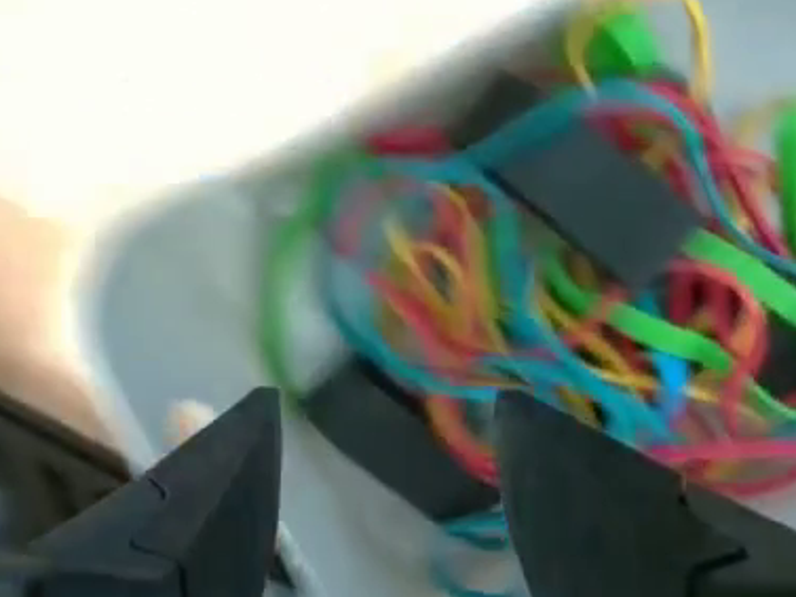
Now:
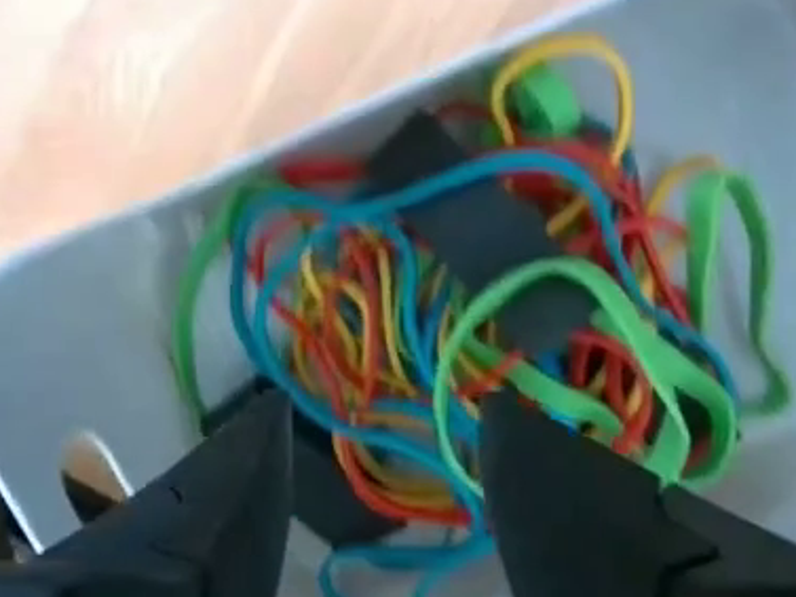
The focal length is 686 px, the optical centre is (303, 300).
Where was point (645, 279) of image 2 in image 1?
[738, 213]
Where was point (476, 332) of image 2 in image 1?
[570, 278]
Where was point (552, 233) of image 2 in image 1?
[642, 171]
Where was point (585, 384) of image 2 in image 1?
[689, 321]
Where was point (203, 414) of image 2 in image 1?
[294, 399]
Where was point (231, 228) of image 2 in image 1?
[316, 207]
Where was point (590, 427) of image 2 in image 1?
[698, 367]
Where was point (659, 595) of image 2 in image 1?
on the gripper
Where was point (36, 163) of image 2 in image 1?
[121, 164]
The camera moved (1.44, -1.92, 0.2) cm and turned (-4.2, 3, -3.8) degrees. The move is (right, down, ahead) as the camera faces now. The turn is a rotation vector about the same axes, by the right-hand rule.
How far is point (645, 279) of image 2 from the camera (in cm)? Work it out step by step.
Same point in image 1: (738, 213)
Lens distortion: small
Corrected for the turn = (738, 213) rotated by (4.2, -3, 3.8) degrees = (700, 192)
Disparity in y = 192 - 279 = -87 px
Pixels from centre = 192 - 300 = -108 px
Depth = (focal length * move down - pixels from centre * move ahead) / disparity = (686 * (-1.92) - (-108) * 0.2) / (-87) = (-1317.12 - (-21.6)) / (-87) = -1295.52 / (-87) = 14.9 cm
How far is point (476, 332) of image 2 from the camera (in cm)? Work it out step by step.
Same point in image 1: (570, 278)
Lens distortion: small
Corrected for the turn = (570, 278) rotated by (4.2, -3, 3.8) degrees = (533, 245)
Disparity in y = 245 - 332 = -87 px
Pixels from centre = 245 - 300 = -55 px
Depth = (focal length * move down - pixels from centre * move ahead) / disparity = (686 * (-1.92) - (-55) * 0.2) / (-87) = (-1317.12 - (-11)) / (-87) = -1306.12 / (-87) = 15.0 cm
